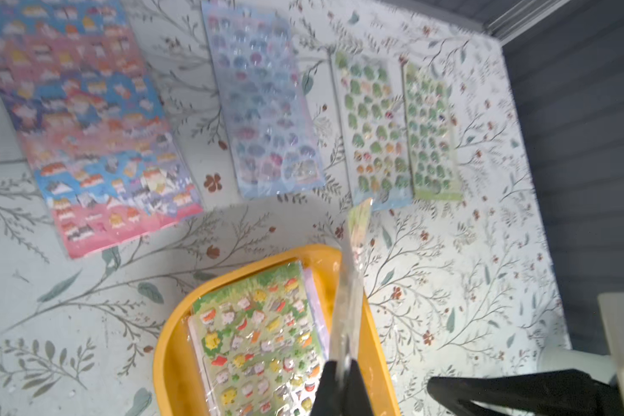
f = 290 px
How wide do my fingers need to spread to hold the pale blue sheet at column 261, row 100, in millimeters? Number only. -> 93
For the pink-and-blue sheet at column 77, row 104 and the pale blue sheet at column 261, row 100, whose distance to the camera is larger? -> pale blue sheet
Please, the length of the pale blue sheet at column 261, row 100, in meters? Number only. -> 0.196
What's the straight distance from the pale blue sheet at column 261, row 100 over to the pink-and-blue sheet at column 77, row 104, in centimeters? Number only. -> 14.9
